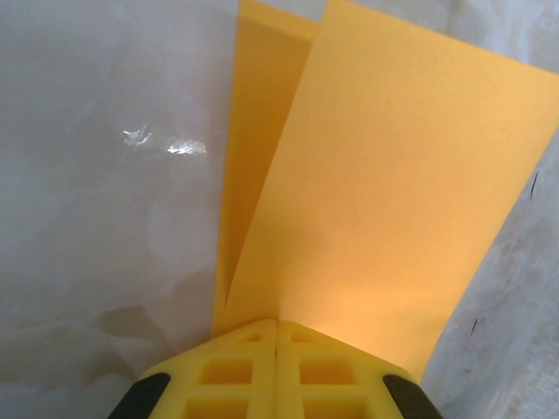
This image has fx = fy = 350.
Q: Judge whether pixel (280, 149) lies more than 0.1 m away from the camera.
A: no
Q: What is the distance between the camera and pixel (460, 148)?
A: Close to 10.0 cm.
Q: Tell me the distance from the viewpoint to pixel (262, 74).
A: Approximately 7.0 cm.
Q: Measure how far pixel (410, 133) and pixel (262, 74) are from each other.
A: Looks like 4.4 cm.
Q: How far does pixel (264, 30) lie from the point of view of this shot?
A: Roughly 6.9 cm from the viewpoint.
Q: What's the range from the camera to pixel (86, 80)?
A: 5.5 cm from the camera.
